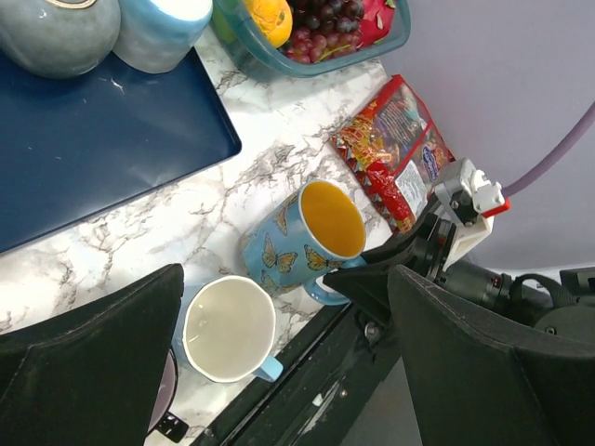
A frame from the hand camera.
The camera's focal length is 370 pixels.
- the handle at (270, 371) L-R distance from jaws (cm; count right as positive): -2.0
- the mug at (224, 334) horizontal offset from tool tip (cm; use signs: + is right): -6.2
- the blue tray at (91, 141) horizontal side vs hand: left
- the handle at (270, 371) forward offset from the fingertips along the gripper's axis (cm): 2.5
